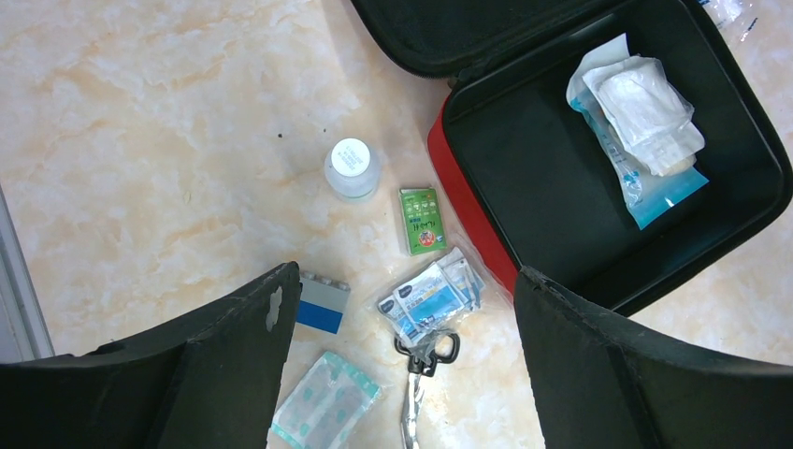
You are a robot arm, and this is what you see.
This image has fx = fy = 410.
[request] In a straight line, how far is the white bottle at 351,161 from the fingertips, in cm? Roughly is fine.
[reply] Straight-line range from the fingertips to the white bottle at 351,161: 16 centimeters.
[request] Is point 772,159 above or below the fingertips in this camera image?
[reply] In the camera image, point 772,159 is above the fingertips.
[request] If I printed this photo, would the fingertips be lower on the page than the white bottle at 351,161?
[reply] Yes.
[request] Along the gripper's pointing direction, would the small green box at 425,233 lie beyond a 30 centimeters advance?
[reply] No.
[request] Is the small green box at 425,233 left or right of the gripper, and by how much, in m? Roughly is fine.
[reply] The off-center distance of the small green box at 425,233 from the gripper centerline is 0.02 meters right.
